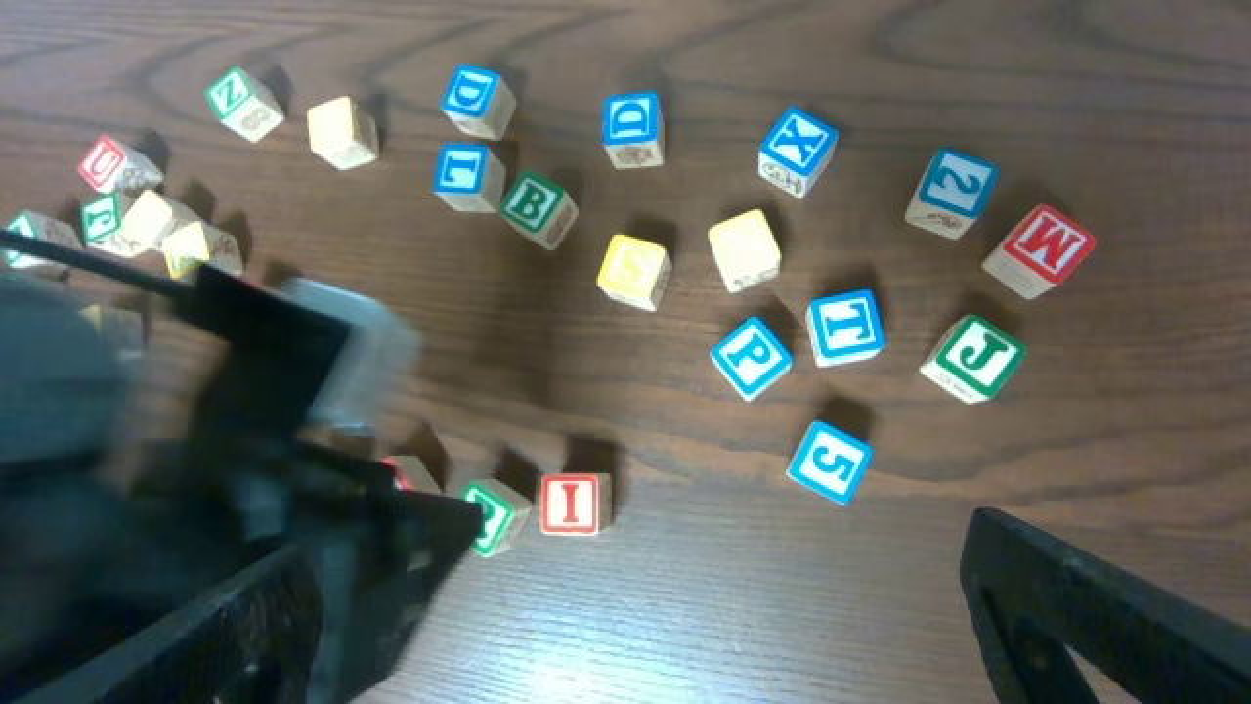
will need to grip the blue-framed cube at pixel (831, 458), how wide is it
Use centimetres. 3.1
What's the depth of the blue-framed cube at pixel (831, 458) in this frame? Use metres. 0.300
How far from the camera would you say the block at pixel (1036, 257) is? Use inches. 11.7
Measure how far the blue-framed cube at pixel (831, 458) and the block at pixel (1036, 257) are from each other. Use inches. 5.3
